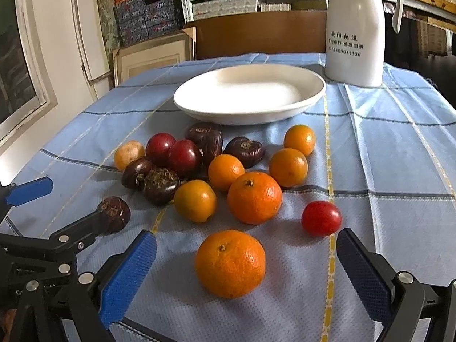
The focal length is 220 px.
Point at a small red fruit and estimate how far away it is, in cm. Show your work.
Position in the image: (320, 218)
Opposite edges: (320, 237), (322, 200)
Size in pixels = sqrt((322 - 320)^2 + (237 - 200)^2) = 37 px
Real size: about 2.9 cm
Depth = focal length * real size / size in pixels = 220 * 2.9 / 37 = 17.2 cm
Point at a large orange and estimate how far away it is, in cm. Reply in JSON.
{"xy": [230, 263], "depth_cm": 12.3}
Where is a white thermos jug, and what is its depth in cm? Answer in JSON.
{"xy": [355, 26], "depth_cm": 34.5}
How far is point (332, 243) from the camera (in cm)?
16.4
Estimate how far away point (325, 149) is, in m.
0.260
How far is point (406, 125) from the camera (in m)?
0.288
